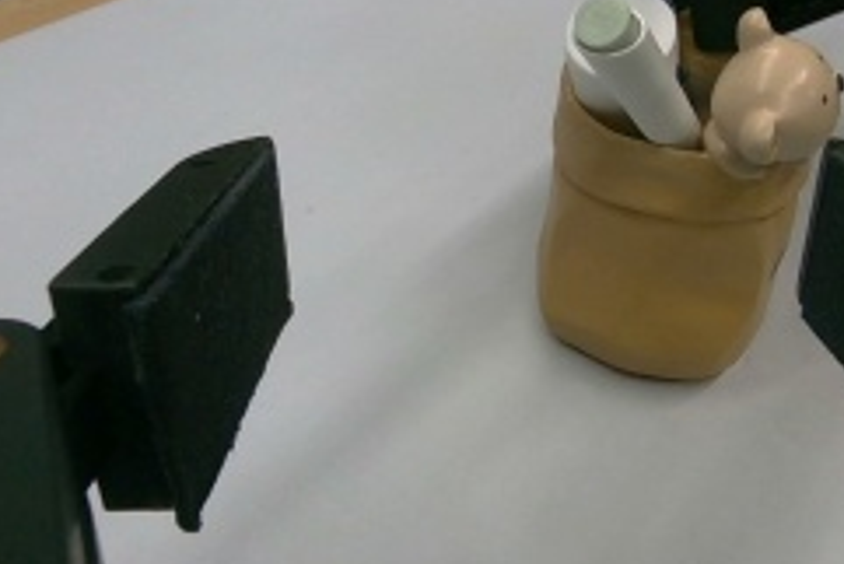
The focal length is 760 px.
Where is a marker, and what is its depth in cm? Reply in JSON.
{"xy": [618, 40], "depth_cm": 13.0}
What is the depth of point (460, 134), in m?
0.31
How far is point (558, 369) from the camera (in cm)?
22.6
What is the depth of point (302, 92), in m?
0.34
